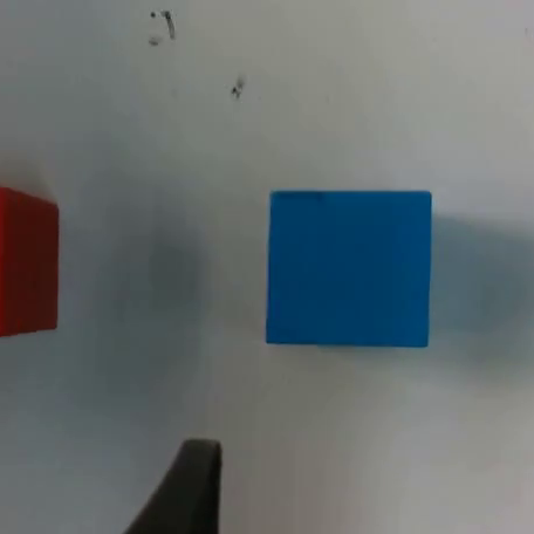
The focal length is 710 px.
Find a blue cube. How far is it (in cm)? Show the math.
Location: (348, 266)
Edge pixels: (268, 265), (430, 269)
Apparent span = √((430 - 268)² + (269 - 265)²) = 162 px
Physical span ≈ 4.9 cm
Depth = focal length × physical span / apparent span = 710 × 4.9 / 162 = 21.5 cm
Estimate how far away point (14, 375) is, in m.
0.282
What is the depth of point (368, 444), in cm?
27.0
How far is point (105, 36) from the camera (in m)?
0.281
